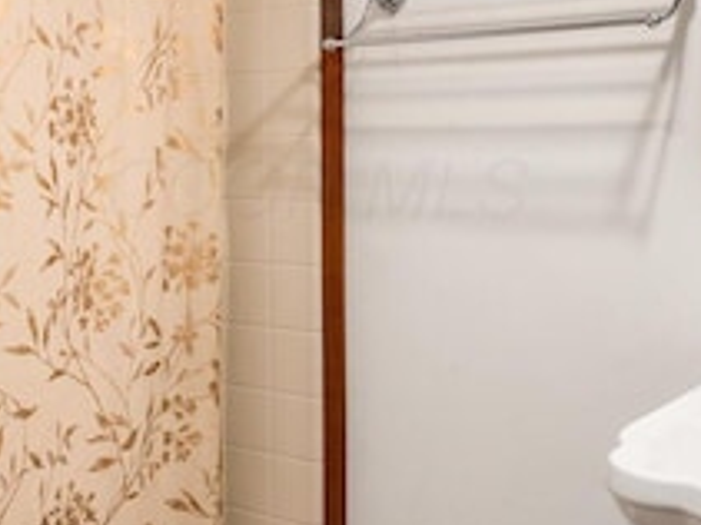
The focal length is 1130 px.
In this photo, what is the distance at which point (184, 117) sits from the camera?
195 cm

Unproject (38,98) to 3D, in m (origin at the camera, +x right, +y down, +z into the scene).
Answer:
(-0.47, -0.25, 1.68)

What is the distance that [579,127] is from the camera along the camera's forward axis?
1682 millimetres

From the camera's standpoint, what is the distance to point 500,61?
1750 millimetres

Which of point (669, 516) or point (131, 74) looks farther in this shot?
point (131, 74)

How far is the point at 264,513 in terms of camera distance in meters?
2.09

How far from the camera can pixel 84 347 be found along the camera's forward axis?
178cm

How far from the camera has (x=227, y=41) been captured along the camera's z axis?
2081 mm

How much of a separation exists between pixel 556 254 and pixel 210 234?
64 cm

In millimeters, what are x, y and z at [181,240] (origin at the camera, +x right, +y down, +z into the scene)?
(-297, -40, 1958)

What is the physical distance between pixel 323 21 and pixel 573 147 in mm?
523

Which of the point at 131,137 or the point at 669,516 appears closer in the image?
the point at 669,516

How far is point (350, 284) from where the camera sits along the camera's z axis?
194 centimetres

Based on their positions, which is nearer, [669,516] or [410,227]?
[669,516]

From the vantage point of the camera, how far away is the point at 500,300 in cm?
177

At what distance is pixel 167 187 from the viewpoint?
192 cm

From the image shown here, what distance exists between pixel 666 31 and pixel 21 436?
43.8 inches

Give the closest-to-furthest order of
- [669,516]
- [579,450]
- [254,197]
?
1. [669,516]
2. [579,450]
3. [254,197]

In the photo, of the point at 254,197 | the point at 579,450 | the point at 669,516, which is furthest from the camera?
the point at 254,197

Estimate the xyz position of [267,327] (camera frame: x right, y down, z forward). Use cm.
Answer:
(-15, 12, 206)

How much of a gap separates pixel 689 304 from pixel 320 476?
2.41 ft

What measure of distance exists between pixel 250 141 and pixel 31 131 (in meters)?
0.49

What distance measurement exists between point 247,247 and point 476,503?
2.04 feet
